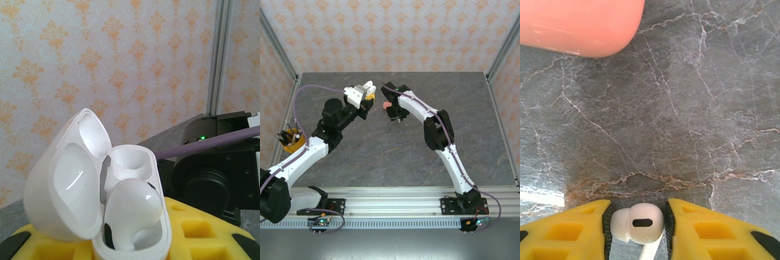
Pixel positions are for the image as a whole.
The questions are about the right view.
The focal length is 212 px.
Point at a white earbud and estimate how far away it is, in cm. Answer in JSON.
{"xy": [637, 222], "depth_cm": 8.2}
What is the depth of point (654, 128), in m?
0.083
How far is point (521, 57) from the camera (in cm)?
7.3
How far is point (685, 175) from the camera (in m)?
0.090
